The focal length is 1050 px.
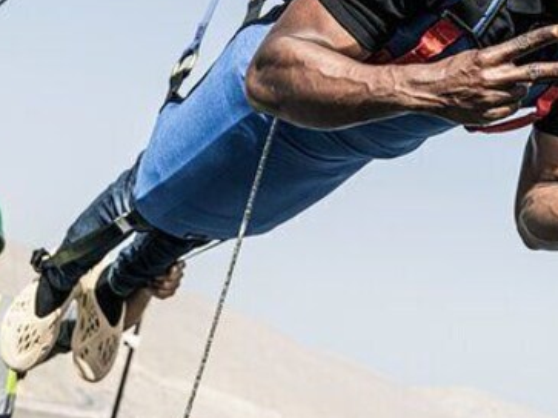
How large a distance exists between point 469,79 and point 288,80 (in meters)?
0.56

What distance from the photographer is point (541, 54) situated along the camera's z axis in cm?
306

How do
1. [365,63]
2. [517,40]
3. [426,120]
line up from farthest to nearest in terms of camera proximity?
1. [426,120]
2. [365,63]
3. [517,40]

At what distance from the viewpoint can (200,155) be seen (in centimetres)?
372

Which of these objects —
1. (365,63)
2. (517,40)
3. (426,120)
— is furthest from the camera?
(426,120)

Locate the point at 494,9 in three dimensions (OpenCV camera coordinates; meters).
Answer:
(0.58, -0.54, 2.76)

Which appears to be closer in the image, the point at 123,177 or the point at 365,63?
the point at 365,63

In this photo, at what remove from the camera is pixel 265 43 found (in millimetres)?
2728

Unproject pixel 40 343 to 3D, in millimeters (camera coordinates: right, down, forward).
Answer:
(-871, 490, 4082)

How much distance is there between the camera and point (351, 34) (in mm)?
2705

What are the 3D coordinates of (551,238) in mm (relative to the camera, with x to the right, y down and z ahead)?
(915, 104, 3470)

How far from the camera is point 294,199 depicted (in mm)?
3763

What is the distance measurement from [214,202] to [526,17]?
1.51 metres

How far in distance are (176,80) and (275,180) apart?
2.72ft

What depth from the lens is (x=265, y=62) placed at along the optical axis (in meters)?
2.70

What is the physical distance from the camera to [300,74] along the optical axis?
253cm

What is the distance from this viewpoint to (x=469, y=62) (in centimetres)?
217

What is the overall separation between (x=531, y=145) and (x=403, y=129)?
768 millimetres

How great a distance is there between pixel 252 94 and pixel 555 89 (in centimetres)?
116

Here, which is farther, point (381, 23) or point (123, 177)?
point (123, 177)

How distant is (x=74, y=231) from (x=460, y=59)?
2780 millimetres

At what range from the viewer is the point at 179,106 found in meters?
3.99

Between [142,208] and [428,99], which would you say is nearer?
[428,99]
